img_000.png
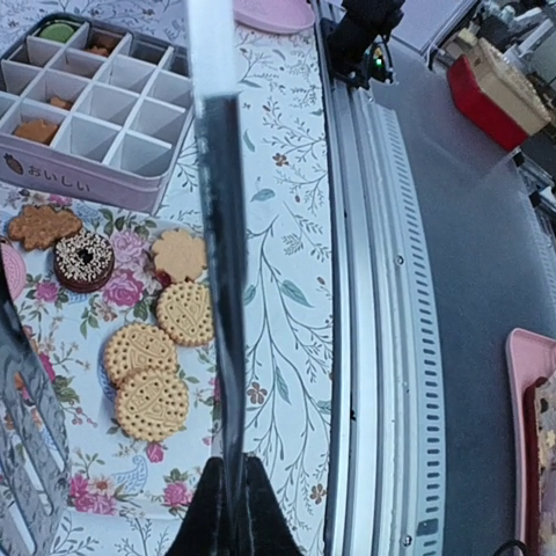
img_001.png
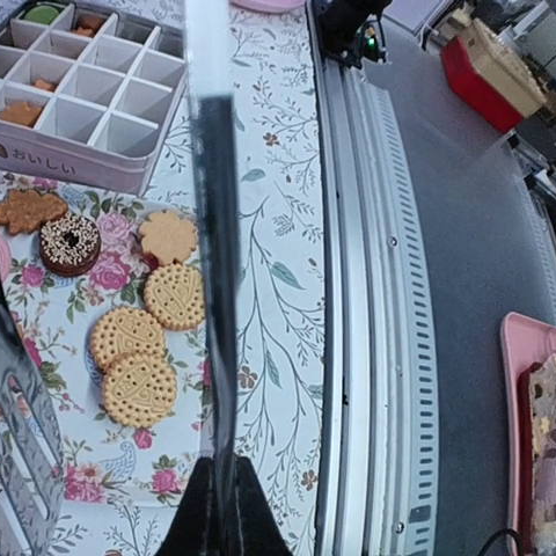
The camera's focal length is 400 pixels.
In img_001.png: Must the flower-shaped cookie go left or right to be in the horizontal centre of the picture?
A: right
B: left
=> A
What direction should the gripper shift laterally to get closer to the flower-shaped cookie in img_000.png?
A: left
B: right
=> A
